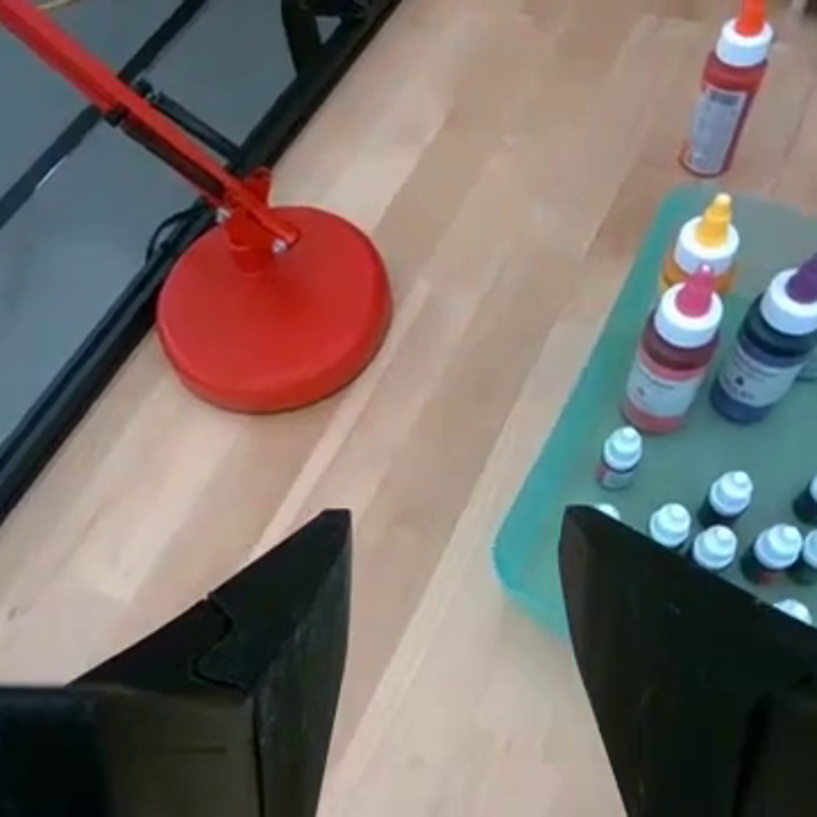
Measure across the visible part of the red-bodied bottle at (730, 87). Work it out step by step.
Real size ≈ 3.2 cm
Edges: (703, 78), (754, 96)
Size in pixels = √((754 − 703)² + (96 − 78)²) = 54 px
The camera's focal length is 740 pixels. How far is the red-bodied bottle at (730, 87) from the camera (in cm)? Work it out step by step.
Depth = focal length × real size ÷ size in pixels = 740 × 3.2 ÷ 54 = 43.9 cm
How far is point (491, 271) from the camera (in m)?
0.480
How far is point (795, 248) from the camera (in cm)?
40.7
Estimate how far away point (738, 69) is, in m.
0.430
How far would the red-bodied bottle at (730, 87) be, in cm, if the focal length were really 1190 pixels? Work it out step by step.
Depth = focal length × real size ÷ size in pixels = 1190 × 3.2 ÷ 54 = 70.5 cm
